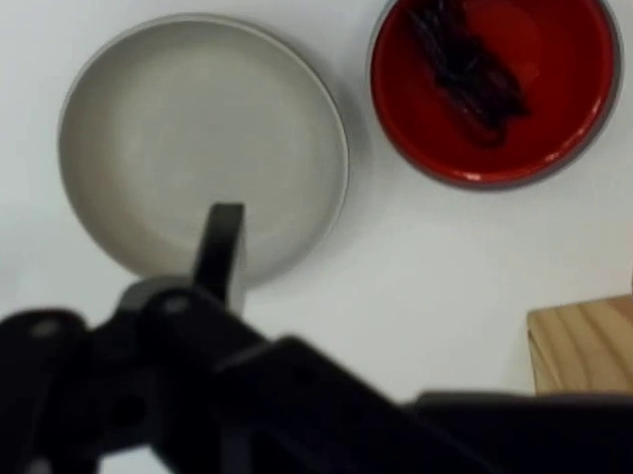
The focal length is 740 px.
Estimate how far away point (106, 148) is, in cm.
59.0
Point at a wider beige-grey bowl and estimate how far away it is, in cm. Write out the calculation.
Position in the image: (200, 119)
Opposite edges: (58, 137), (347, 156)
Span in the image = sqrt((347 - 58)^2 + (156 - 137)^2) = 290 px
Actual span: about 22.1 cm
Distance = focal length * actual span / span in the image = 740 * 22.1 / 290 = 56.4 cm
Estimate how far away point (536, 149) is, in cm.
53.7
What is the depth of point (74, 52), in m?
0.582
